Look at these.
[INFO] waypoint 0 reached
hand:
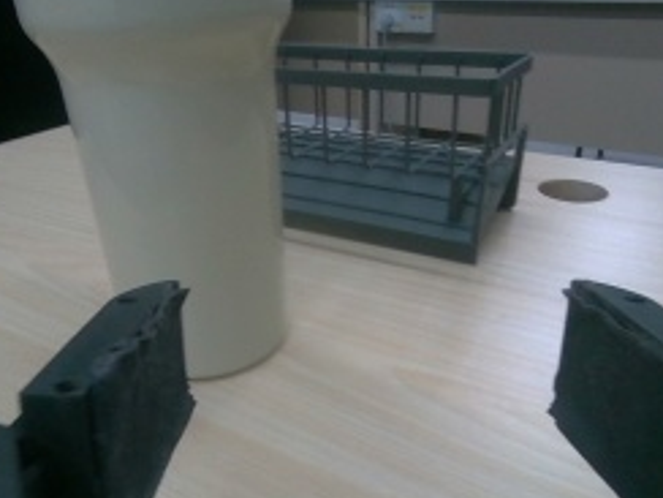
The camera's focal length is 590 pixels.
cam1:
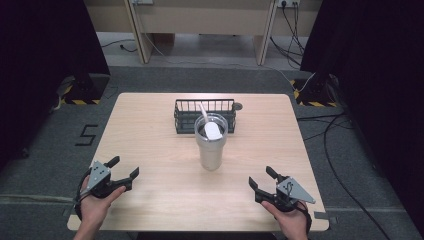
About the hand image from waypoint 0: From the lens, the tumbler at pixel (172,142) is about 8 in away.
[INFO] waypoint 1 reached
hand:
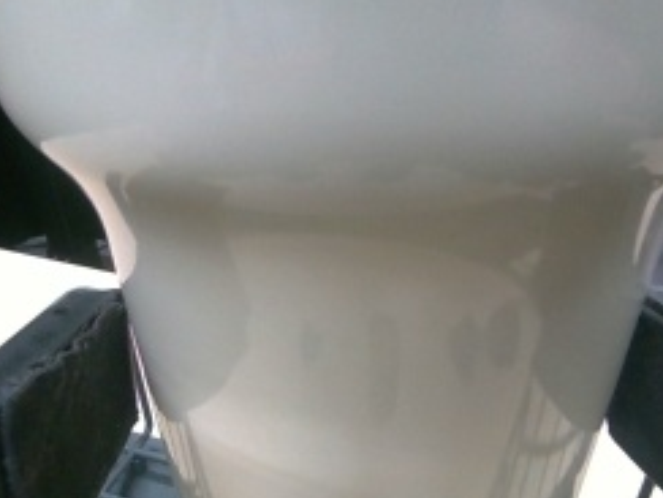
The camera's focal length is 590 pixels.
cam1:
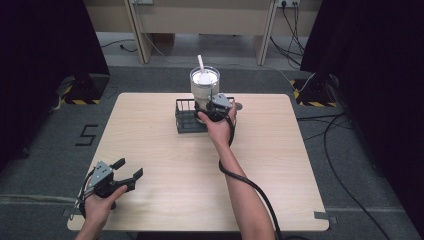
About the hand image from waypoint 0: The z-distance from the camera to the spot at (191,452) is 9 in.
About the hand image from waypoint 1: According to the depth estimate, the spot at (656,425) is 3 in from the camera.
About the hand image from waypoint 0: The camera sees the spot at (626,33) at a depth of 58 in.
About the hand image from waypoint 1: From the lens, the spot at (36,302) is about 15 in away.
